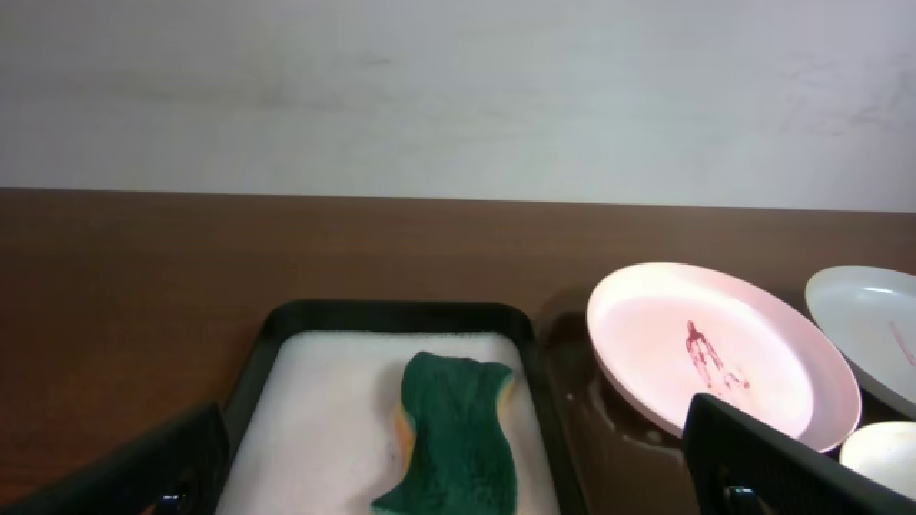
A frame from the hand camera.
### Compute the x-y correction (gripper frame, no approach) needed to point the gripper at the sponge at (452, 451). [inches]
Left 0.1in, down 5.1in

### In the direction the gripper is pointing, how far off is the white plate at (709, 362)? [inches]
8.3in

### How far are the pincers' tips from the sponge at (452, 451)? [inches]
6.6in

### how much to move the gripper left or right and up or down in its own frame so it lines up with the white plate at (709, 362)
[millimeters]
Right 190mm, down 153mm

